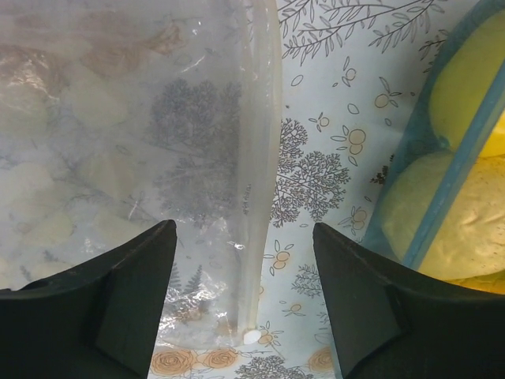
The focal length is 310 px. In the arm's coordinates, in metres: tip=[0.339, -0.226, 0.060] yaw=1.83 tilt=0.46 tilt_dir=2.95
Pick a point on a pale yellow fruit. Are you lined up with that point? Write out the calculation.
Pale yellow fruit: pixel (463, 83)
Going straight down, the gripper lands at: (229, 189)
Gap right in the picture ≈ 0.099 m
Gap up in the picture ≈ 0.066 m
Picture right, in the arm's axes = (cos(yaw), sin(yaw)) = (cos(1.83), sin(1.83)) = (-0.256, 0.967)
Picture up, in the arm's axes = (-sin(yaw), cos(yaw)) = (-0.967, -0.256)
Move = gap right * picture right + gap up * picture up = 0.099 * (-0.256, 0.967) + 0.066 * (-0.967, -0.256) = (-0.089, 0.079) m
New position = tip + move = (0.339, -0.226) + (-0.089, 0.079) = (0.250, -0.147) m
Distance to move = sqrt((-0.089)^2 + 0.079^2) = 0.119 m
Lined up (within 0.02 m)? 0.119 >= 0.02, so no
